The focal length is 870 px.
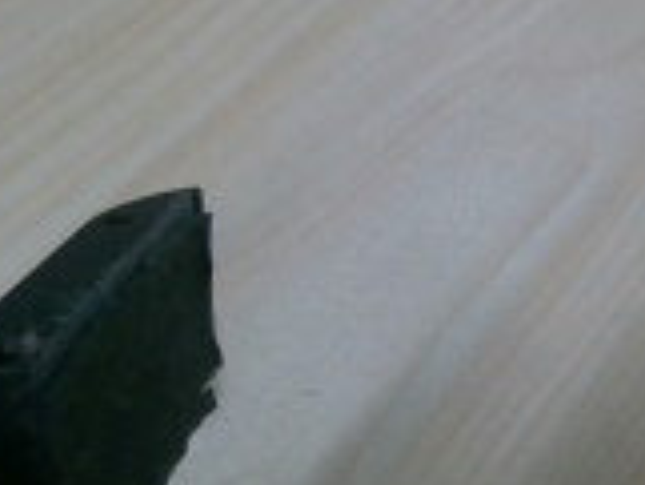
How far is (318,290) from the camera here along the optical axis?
145mm

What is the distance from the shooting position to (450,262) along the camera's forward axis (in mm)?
143

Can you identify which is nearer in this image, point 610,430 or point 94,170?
point 610,430

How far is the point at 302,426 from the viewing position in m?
0.136

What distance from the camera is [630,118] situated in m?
0.150

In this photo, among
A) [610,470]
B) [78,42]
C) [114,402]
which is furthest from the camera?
[78,42]

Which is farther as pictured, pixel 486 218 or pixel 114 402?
pixel 486 218

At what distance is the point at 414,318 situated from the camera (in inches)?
5.52

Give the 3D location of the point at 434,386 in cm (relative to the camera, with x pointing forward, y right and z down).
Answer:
(13.5, 1.8, 2.2)

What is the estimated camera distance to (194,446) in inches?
5.39

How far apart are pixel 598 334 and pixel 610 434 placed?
1.6 centimetres

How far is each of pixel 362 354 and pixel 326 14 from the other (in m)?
0.070

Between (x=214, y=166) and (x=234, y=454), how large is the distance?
0.166 feet

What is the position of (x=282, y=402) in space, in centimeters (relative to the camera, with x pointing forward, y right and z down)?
(13.8, -0.6, 2.4)

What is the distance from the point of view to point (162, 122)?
0.164 m

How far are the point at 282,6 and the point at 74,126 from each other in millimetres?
45

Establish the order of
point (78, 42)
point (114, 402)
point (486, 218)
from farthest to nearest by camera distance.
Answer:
point (78, 42), point (486, 218), point (114, 402)

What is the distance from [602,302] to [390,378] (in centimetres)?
3.6

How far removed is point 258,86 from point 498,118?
0.045 metres

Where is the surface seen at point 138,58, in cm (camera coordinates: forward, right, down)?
(17.1, -3.4, -3.5)

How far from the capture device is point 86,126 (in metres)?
0.166

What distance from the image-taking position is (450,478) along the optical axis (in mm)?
129

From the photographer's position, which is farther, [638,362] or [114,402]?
[638,362]
